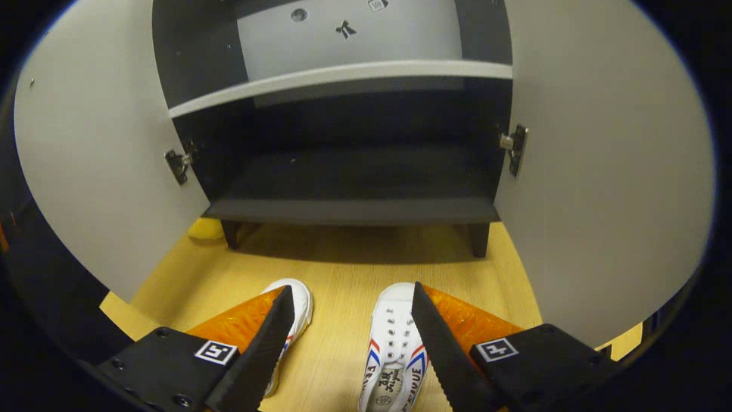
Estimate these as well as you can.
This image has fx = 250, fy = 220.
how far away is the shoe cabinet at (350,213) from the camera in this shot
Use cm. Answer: approx. 30.8 cm
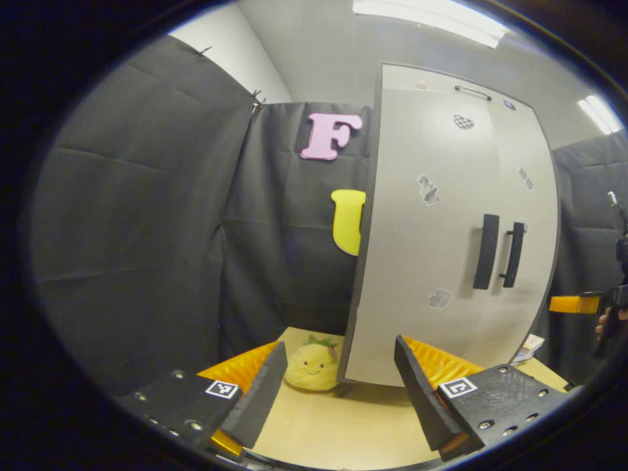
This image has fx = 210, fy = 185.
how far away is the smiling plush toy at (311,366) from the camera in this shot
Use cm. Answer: approx. 56.2 cm
